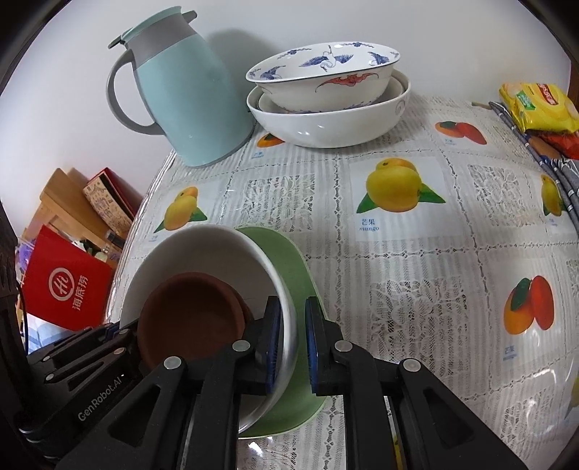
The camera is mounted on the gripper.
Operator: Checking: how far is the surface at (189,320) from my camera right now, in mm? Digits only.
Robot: 117
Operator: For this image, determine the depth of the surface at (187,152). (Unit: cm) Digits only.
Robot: 26.8
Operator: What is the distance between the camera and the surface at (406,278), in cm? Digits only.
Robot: 15.1
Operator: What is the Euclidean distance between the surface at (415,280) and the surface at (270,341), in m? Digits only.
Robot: 0.121
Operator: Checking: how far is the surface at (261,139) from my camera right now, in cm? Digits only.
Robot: 28.1
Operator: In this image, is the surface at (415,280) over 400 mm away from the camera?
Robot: no
